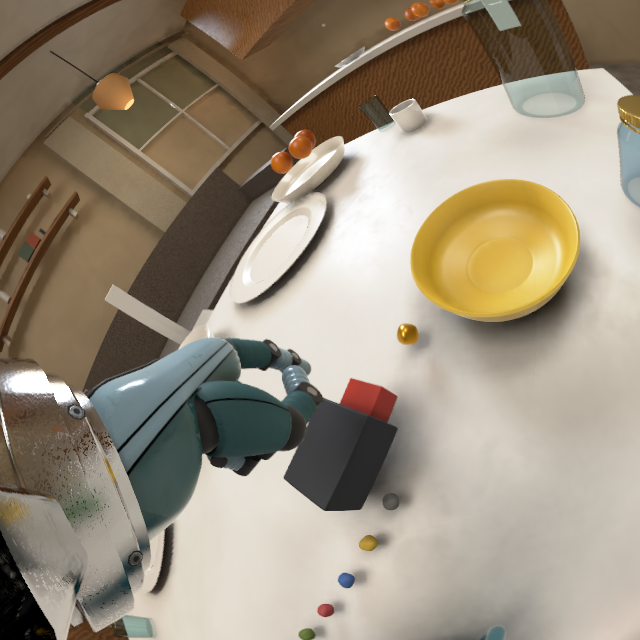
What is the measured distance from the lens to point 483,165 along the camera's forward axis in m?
0.291

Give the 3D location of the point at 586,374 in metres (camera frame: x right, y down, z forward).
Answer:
(0.186, 0.038, 0.127)

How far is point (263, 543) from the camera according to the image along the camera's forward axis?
23.2 centimetres

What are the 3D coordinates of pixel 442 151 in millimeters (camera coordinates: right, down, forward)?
(204, -281, 371)

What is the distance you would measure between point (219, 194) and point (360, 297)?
8.008ft

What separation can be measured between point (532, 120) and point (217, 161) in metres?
3.127

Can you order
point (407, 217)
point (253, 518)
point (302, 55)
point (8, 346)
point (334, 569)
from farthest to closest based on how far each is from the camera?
point (302, 55)
point (8, 346)
point (407, 217)
point (253, 518)
point (334, 569)

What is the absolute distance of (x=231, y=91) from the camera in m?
2.463

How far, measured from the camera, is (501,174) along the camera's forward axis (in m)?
0.262

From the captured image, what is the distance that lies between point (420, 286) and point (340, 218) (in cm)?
30.8

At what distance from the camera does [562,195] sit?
190 mm

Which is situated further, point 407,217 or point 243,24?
point 243,24

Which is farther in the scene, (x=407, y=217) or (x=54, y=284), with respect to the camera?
(x=54, y=284)

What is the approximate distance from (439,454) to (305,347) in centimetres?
22.0

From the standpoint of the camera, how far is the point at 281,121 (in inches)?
78.34

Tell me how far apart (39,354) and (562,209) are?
3.213 m

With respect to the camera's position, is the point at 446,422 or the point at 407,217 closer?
the point at 446,422

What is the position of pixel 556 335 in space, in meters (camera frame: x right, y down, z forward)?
(0.179, 0.012, 0.156)

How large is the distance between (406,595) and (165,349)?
2.270m

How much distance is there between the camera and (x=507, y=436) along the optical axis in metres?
0.151

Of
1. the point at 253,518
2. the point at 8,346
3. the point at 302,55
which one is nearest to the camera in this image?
the point at 253,518

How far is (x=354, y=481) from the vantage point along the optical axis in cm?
16.5

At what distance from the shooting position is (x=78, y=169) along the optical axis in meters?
1.593
